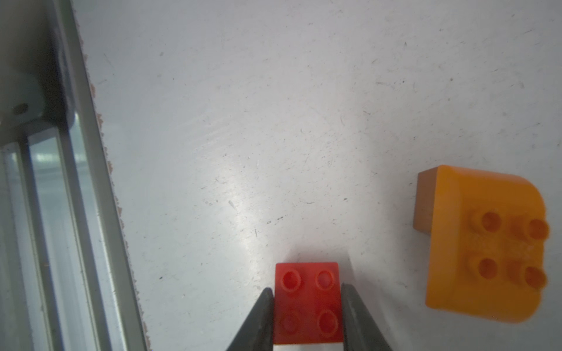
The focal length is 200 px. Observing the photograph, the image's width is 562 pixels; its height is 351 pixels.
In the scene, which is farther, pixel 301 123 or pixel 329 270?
pixel 301 123

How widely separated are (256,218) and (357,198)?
0.062 meters

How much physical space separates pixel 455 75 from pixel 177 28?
0.184 meters

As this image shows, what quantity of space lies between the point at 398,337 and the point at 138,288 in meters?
0.155

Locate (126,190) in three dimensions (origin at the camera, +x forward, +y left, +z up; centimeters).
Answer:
(12.8, 10.9, -0.5)

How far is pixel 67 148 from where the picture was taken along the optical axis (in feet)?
0.433

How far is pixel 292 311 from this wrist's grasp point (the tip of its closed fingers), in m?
0.008

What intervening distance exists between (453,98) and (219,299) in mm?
180

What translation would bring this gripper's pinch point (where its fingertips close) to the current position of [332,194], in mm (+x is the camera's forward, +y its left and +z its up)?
(23, -18, 45)

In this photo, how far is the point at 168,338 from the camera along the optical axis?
0.117 m

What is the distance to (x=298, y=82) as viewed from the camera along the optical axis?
12.6 centimetres

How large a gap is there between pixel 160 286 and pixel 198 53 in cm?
14.3

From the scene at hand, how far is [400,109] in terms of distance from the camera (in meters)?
0.120

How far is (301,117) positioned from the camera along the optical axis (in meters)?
0.124

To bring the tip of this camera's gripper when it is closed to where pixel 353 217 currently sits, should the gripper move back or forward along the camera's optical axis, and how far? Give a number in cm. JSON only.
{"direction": "forward", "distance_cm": 2.1}

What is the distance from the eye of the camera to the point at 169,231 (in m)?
0.123

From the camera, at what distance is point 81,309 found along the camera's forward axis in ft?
0.399

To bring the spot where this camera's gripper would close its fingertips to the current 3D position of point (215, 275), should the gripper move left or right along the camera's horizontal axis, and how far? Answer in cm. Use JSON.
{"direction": "left", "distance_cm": 5.2}

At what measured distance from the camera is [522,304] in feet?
0.239

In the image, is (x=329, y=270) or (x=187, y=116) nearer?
(x=329, y=270)

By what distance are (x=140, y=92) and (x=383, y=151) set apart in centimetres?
16.4

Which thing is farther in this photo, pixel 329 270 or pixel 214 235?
pixel 214 235

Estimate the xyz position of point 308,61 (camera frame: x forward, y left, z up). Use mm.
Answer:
(127, -10, 74)

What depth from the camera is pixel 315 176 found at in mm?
119

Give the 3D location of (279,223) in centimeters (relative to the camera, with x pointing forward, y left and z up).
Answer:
(11.8, 0.8, -2.3)
